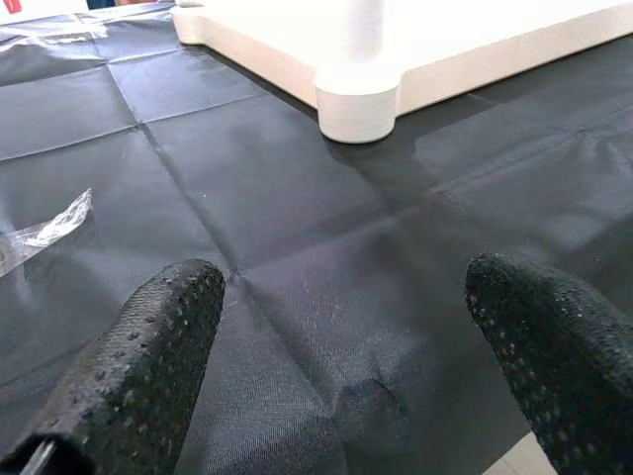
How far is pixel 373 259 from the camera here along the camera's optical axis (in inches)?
7.71

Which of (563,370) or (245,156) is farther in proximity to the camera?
(245,156)

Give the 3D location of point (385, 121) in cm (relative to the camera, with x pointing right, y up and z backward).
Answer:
(4.6, 7.9, -27.2)

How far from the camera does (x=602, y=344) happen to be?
0.062m

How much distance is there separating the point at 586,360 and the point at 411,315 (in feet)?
0.360

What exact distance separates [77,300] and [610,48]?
49.8 cm

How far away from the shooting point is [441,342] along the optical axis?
16.2cm

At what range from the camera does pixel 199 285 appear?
86 mm

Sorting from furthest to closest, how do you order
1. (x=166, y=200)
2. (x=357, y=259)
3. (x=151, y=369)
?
(x=166, y=200)
(x=357, y=259)
(x=151, y=369)

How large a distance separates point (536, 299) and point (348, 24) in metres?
0.213

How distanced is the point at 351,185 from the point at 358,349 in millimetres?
115

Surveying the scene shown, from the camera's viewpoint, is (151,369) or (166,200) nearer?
(151,369)

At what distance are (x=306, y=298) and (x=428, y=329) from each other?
0.054 m

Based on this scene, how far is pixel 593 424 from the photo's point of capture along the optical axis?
61 mm

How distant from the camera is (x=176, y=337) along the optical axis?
7.2 centimetres

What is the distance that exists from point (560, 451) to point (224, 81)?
0.408 meters

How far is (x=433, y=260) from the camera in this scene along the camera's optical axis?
0.635ft

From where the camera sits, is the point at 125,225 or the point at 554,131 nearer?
the point at 125,225

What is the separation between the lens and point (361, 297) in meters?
0.179

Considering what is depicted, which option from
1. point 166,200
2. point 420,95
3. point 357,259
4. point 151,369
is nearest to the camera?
point 151,369

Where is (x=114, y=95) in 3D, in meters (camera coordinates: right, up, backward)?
(-0.195, 0.136, -0.383)

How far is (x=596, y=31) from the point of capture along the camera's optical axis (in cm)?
36.6

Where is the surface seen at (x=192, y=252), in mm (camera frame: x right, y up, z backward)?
(-64, -8, -204)
